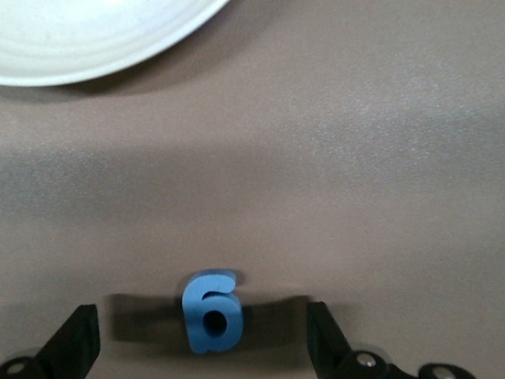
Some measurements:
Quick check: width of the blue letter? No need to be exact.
0.02 m
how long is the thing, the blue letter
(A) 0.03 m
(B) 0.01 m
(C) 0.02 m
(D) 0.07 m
A
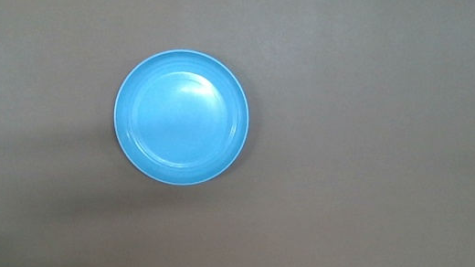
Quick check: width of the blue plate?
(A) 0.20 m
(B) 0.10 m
A
